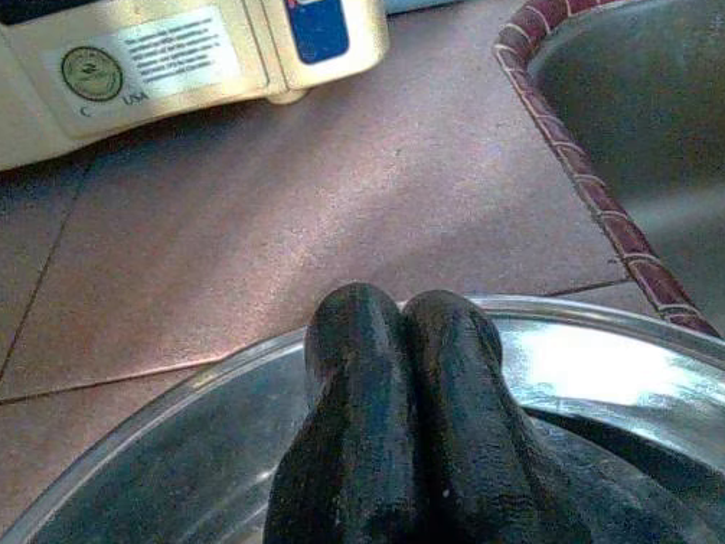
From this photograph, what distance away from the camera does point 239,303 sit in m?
0.17

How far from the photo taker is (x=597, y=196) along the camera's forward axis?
0.591 ft

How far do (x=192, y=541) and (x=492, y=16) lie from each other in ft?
0.84

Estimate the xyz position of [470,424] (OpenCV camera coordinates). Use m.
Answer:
(0.012, 0.017, 0.065)

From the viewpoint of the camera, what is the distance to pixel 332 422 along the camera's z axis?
67mm

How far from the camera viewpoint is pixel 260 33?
7.86 inches

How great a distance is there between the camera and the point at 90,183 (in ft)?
0.78

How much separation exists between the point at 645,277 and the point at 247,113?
0.571 feet

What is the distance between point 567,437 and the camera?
123mm

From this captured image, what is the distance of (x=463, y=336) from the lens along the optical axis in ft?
0.27

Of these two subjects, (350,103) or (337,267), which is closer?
(337,267)

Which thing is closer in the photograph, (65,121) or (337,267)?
(337,267)

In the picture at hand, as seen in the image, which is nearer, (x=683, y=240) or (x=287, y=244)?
(x=287, y=244)

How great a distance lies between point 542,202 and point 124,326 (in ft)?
0.45

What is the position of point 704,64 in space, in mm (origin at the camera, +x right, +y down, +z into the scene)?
(177, -107, 303)

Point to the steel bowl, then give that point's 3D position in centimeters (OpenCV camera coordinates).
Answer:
[647,374], at (5.9, 2.1, 11.8)

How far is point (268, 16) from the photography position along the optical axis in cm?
19.7

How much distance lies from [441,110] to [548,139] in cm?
4.5
